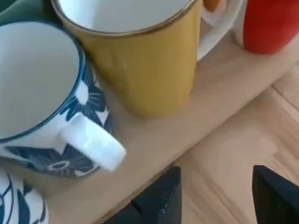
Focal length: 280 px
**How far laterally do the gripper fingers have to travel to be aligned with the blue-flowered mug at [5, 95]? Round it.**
13 cm to the left

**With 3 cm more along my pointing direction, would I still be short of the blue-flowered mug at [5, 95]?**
yes

